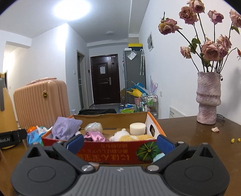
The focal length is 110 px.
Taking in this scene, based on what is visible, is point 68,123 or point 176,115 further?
point 176,115

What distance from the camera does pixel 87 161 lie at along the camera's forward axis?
0.25m

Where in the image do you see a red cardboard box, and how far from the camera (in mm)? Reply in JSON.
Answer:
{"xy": [120, 152], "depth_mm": 241}

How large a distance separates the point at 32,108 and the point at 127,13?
2.95m

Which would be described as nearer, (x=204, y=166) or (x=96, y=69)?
(x=204, y=166)

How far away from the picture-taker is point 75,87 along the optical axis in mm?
3063

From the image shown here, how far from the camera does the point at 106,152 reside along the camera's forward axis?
0.24m

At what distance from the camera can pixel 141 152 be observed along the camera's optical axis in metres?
0.24

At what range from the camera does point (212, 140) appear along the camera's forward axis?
11.12 inches

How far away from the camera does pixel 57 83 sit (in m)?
0.43

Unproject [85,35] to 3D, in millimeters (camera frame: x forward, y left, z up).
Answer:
(3160, 1245, 2576)

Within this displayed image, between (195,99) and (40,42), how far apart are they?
12.119ft

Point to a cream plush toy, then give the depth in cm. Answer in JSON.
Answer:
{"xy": [132, 136], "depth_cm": 27.7}

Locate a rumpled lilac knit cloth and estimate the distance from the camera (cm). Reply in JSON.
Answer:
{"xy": [65, 128], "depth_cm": 30.2}

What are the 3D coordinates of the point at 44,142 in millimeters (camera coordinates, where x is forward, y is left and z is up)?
(250, 212, -93)

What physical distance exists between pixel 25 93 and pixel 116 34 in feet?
12.89

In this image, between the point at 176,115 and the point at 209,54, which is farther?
the point at 176,115

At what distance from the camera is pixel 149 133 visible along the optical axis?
14.48 inches

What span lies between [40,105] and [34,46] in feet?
10.95

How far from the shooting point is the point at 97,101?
481.2cm
